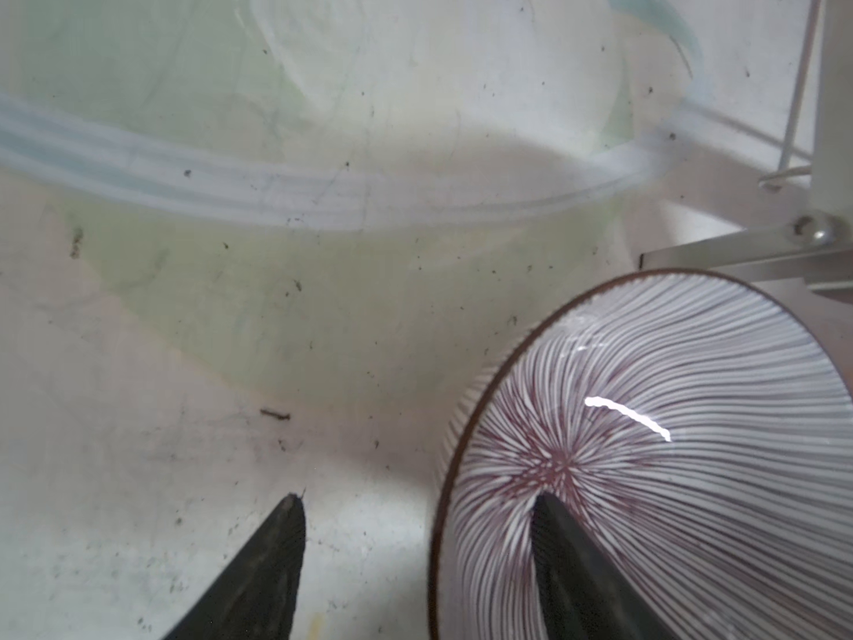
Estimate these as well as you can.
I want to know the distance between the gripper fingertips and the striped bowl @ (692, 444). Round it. Around 9 cm to the striped bowl @ (692, 444).
